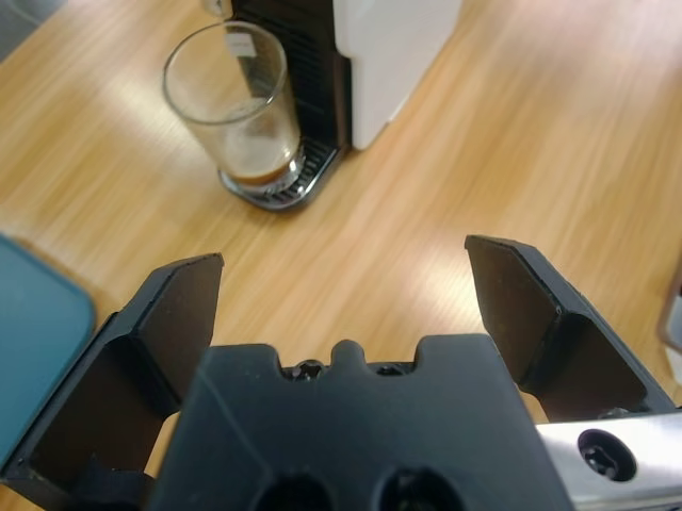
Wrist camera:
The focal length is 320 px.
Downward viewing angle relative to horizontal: 71°
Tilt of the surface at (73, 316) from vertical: 89°
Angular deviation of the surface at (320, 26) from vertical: 3°
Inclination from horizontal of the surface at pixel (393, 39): 89°
